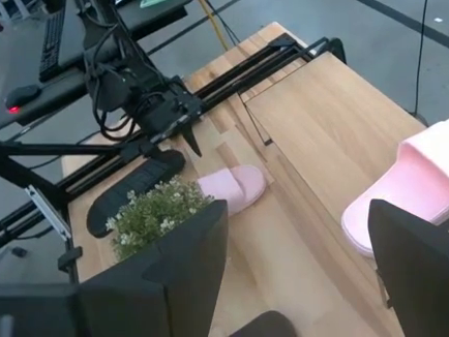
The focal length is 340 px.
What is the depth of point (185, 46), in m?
2.73
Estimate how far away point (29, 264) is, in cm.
193.8
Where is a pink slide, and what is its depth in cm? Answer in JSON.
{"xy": [443, 171], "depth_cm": 38.7}
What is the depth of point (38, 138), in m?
2.56
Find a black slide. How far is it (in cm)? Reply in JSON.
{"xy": [160, 167], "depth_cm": 76.9}
